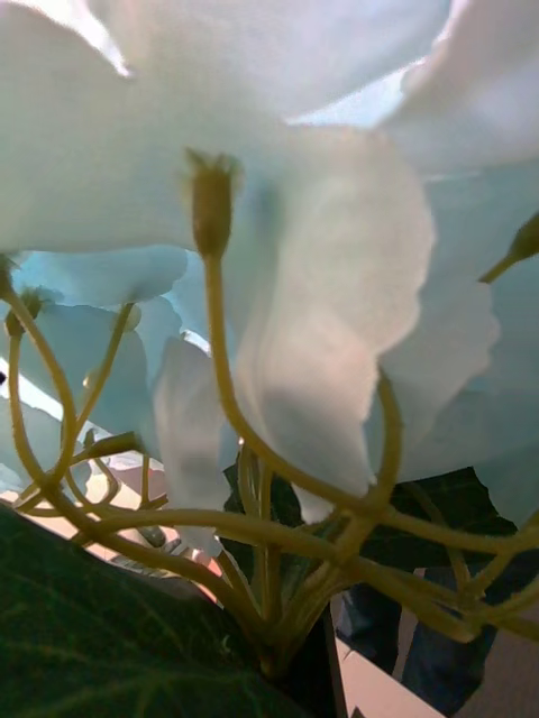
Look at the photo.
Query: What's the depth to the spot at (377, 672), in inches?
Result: 17.9 in or so.
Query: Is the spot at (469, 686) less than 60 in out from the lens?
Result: Yes.
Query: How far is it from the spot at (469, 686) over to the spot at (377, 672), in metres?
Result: It comes to 0.608 m.
